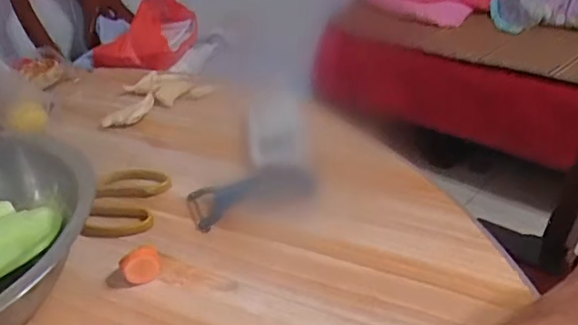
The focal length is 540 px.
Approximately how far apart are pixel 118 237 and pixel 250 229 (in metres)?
0.144

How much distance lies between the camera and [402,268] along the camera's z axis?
0.515 meters

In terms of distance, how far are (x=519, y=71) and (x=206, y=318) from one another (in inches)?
49.51

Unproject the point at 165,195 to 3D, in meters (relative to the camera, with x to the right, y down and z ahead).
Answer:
(-0.143, 0.038, 0.619)

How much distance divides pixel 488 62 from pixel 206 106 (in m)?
0.981

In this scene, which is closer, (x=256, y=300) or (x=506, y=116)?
(x=256, y=300)

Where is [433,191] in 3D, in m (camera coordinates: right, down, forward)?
(0.159, 0.032, 0.621)

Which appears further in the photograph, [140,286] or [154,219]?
[154,219]

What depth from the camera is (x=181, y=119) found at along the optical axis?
0.778 metres

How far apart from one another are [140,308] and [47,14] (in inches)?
36.68

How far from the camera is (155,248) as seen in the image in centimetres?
54.2

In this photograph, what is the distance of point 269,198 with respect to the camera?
610 millimetres

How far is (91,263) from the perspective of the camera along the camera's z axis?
54.4 centimetres

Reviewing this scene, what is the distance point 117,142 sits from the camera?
72.1cm

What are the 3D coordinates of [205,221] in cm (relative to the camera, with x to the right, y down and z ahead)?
(-8.9, 6.3, 57.2)

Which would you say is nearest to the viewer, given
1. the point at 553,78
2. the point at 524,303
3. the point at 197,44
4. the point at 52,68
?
the point at 524,303

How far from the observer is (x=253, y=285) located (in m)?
0.502

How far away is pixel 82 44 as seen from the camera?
1215 millimetres

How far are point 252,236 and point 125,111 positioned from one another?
1.109 ft

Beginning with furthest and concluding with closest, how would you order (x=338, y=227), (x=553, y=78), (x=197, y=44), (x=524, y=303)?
(x=553, y=78) > (x=197, y=44) > (x=338, y=227) > (x=524, y=303)

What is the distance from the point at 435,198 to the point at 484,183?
1110mm

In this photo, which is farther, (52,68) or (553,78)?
(553,78)

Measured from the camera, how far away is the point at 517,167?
63.56 inches
